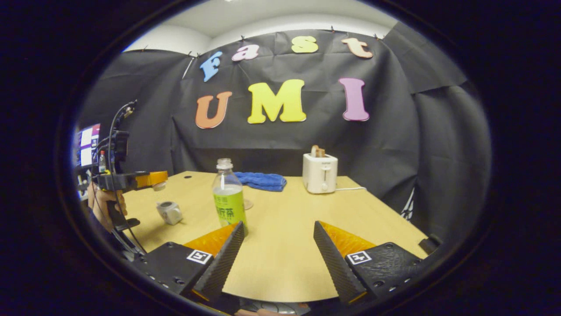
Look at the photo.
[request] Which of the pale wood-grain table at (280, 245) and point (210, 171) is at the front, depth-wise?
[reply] The pale wood-grain table at (280, 245).
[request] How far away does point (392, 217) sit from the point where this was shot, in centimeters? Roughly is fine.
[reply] Roughly 30 cm.
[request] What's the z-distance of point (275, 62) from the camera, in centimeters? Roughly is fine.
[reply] Roughly 77 cm.
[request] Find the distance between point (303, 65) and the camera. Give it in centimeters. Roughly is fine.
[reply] Roughly 72 cm.
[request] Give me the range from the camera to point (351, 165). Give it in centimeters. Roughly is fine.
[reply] Roughly 74 cm.
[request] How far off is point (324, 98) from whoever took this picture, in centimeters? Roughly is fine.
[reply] Roughly 72 cm.
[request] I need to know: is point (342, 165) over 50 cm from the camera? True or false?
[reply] True.
